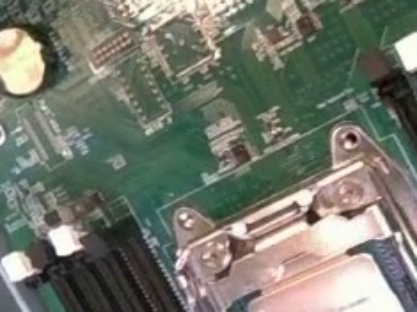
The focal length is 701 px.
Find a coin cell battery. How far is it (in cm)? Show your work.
Location: (15, 57)
Opposite edges: (16, 27), (16, 96)
Size in pixels = 96 - 27 = 69 px
Actual size ≈ 2.1 cm
Depth = focal length · actual size / size in pixels = 701 · 2.1 / 69 = 21.3 cm
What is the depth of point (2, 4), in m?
0.212
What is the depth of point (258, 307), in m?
0.205
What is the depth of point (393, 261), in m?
0.195
